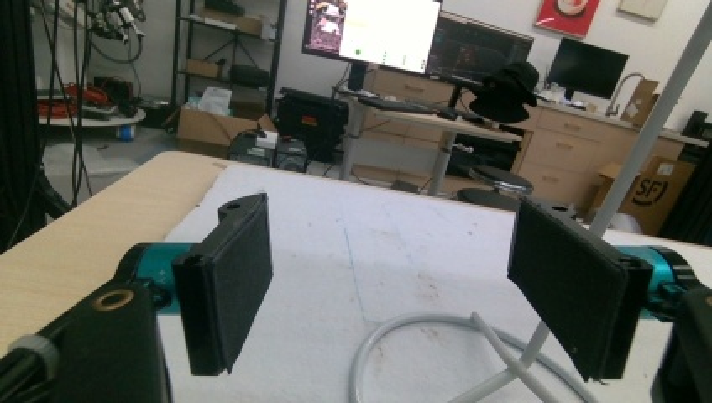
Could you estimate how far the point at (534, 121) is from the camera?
2782 millimetres

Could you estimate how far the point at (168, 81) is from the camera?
2768 millimetres

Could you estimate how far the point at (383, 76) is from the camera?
2509 millimetres

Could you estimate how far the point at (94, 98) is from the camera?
2150 millimetres

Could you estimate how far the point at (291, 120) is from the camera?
2530 millimetres

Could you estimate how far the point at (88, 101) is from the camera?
2137 millimetres

